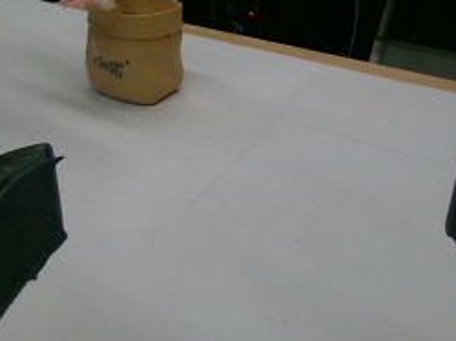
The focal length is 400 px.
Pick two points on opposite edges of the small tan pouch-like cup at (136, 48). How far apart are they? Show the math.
True span ≈ 7.7 cm
Opposite edges: (86, 48), (179, 48)
Span in pixels = 179 − 86 = 93 px
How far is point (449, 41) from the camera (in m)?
1.494
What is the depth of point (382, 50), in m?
1.604
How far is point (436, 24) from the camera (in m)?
1.497
